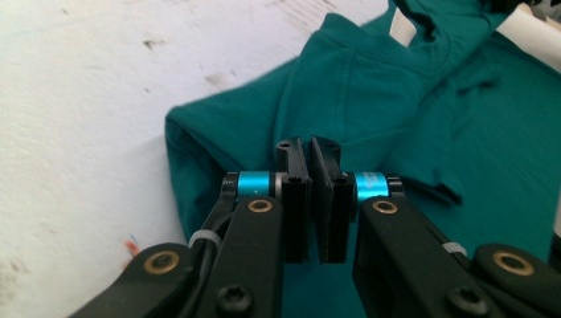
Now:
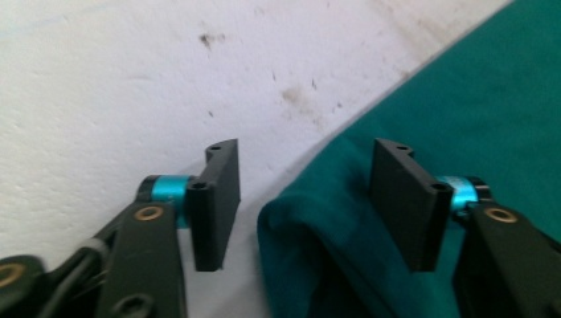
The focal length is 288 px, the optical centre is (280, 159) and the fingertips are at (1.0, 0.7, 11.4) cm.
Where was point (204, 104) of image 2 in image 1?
[142, 84]
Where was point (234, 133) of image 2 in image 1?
[165, 102]
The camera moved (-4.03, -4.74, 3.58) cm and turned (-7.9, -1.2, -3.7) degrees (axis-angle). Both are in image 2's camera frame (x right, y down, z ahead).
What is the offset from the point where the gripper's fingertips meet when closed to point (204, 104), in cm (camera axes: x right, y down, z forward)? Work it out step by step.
In image 1: (142, 84)
Lens distortion: small
Without the rotation = (142, 84) rotated by (7.9, 1.2, 3.7) degrees = (149, 32)
Parallax in y = 32 − 104 = -72 px
Pixels from centre = 32 − 159 = -127 px
Depth = (focal length × move down − pixels from centre × move ahead) / parallax = (288 × (-4.74) − (-127) × 3.58) / (-72) = (-1365.12 − (-454.66)) / (-72) = -910.46 / (-72) = 12.6 cm
Right of the camera = (x − centre x) × depth / focal length = (204 − 280) × 12.6 / 288 = -3.3 cm
Down from the camera = (y − centre y) × depth / focal length = (104 − 159) × 12.6 / 288 = -2.4 cm
Offset = (right, down, depth) − fingertips = (-3.3, -2.4, 12.6) − (1.0, 0.7, 11.4) = (-4.3, -3.1, 1.2) cm
Between the fingers? no
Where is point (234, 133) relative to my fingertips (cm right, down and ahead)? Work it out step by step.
In image 1: (165, 102)
Lens distortion: small
Without the rotation = (165, 102) rotated by (7.9, 1.2, 3.7) degrees = (173, 52)
Parallax in y = 52 − 133 = -81 px
Pixels from centre = 52 − 159 = -107 px
Depth = (focal length × move down − pixels from centre × move ahead) / parallax = (288 × (-4.74) − (-107) × 3.58) / (-81) = (-1365.12 − (-383.06)) / (-81) = -982.06 / (-81) = 12.1 cm
Right of the camera = (x − centre x) × depth / focal length = (234 − 280) × 12.1 / 288 = -1.9 cm
Down from the camera = (y − centre y) × depth / focal length = (133 − 159) × 12.1 / 288 = -1.1 cm
Offset = (right, down, depth) − fingertips = (-1.9, -1.1, 12.1) − (1.0, 0.7, 11.4) = (-2.9, -1.8, 0.7) cm
Between the fingers? maybe
